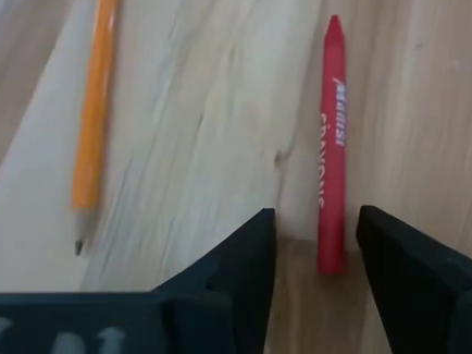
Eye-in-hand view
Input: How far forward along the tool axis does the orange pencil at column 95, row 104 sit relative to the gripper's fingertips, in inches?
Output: I'd say 0.8in.
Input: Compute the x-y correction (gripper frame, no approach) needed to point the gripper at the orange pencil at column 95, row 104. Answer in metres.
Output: To center the orange pencil at column 95, row 104 on the tool axis, the gripper moves 0.074m left and 0.033m up.
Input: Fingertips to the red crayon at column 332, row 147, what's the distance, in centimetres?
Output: The fingertips are 2.4cm from the red crayon at column 332, row 147.
